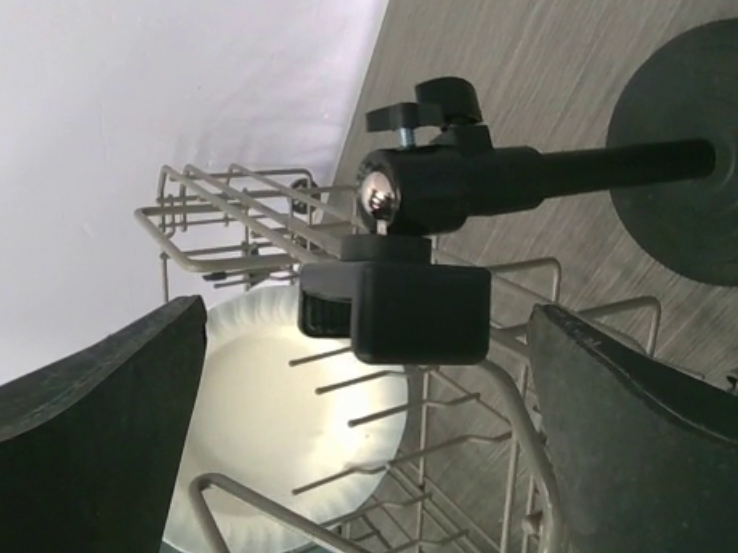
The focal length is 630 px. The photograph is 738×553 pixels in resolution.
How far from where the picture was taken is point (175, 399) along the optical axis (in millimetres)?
128

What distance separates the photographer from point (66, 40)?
0.437 meters

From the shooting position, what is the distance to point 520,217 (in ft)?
1.255

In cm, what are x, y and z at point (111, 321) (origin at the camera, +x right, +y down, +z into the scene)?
(-28.1, 4.8, 69.0)

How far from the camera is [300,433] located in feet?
1.545

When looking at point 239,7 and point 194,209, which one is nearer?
point 239,7

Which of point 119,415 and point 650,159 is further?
point 650,159

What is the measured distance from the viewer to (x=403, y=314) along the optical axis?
15.2 centimetres

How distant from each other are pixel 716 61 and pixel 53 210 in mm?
513

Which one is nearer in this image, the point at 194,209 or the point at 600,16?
the point at 600,16

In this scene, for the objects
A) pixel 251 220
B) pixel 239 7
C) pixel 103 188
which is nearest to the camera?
pixel 251 220

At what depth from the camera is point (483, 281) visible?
6.24 inches

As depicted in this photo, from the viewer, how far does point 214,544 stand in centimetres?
17.7

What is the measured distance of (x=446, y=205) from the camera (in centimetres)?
18.2

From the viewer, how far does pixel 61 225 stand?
561 millimetres

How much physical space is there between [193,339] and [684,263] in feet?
0.738

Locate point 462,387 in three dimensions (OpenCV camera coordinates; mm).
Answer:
(66, 77, 445)

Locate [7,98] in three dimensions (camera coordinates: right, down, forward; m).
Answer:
(-0.265, -0.130, 0.452)

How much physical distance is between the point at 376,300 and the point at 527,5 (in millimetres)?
273

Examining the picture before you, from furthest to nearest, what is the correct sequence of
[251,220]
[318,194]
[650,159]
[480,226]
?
[318,194], [480,226], [251,220], [650,159]

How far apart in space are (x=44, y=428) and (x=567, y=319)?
0.092 m

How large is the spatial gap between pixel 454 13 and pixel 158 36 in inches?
8.74

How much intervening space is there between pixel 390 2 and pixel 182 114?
0.197m
